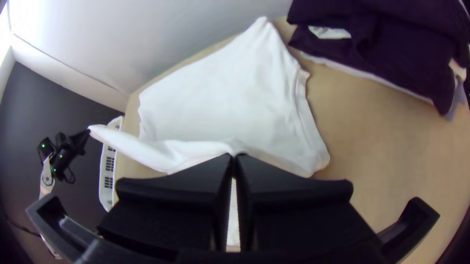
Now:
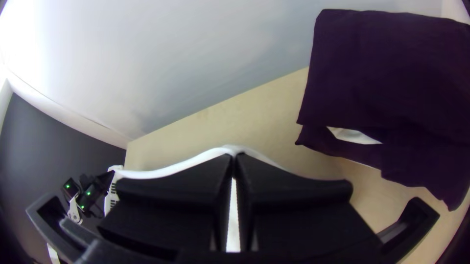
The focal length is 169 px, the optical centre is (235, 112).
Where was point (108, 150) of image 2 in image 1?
[104, 112]
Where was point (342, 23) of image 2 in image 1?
out of view
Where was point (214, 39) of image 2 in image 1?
out of view
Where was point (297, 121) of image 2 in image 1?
[287, 20]
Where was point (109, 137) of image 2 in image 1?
[110, 98]
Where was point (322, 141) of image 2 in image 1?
[307, 38]
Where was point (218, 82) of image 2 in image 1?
[222, 31]
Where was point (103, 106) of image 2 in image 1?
[109, 59]
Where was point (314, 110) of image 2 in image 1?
[298, 10]
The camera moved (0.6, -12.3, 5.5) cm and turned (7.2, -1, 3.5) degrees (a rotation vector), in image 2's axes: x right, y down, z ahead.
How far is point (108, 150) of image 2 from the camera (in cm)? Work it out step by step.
In image 1: (104, 112)
Lens distortion: too large to triangulate
Depth by eye: about 132.9 cm
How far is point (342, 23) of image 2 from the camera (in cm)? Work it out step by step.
In image 1: out of view, so can't triangulate
Depth by eye: about 14.2 cm
